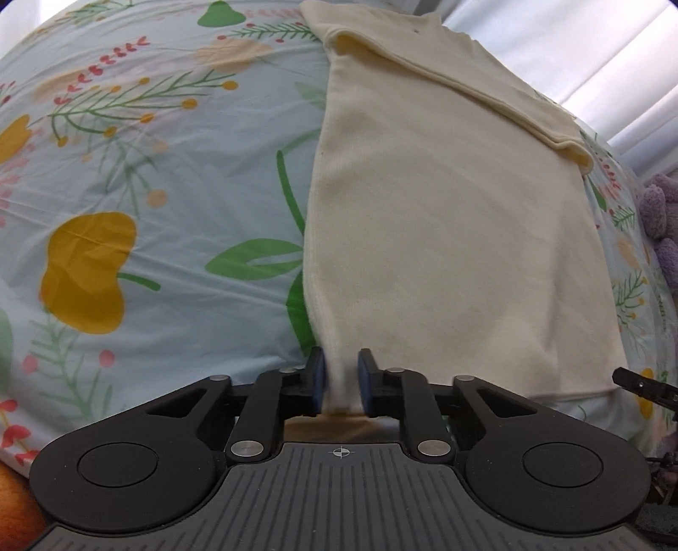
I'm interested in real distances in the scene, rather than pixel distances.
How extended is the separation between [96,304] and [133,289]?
2.5 centimetres

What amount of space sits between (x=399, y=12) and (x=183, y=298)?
0.55 meters

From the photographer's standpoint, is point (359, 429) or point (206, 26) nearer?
point (359, 429)

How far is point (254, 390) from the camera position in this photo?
0.09 metres

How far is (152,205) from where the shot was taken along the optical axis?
16.5 cm

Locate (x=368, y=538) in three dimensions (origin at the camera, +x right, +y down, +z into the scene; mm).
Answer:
(5, 41, 38)

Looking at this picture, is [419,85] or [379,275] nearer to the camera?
[379,275]

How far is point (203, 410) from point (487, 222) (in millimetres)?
244

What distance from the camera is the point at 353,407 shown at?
14.6 centimetres

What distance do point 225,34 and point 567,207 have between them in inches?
17.08

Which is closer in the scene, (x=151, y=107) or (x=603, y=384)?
(x=151, y=107)

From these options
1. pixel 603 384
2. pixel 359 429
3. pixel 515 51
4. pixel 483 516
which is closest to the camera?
pixel 483 516

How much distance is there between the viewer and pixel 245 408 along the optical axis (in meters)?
0.08

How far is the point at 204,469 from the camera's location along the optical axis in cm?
5.1

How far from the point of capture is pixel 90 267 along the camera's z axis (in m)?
0.14

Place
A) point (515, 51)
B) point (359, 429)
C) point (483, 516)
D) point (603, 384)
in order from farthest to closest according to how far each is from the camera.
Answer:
point (515, 51) > point (603, 384) > point (359, 429) > point (483, 516)

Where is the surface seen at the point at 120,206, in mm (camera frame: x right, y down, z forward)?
(-136, -46, 158)

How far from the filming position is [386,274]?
0.19 meters

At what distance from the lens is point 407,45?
32.4 cm

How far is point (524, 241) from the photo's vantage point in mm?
248

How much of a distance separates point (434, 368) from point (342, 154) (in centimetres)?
15.5

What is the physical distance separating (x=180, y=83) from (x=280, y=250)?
0.18m

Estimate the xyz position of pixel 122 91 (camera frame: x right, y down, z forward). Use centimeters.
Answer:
(-18.4, -16.0, 18.5)
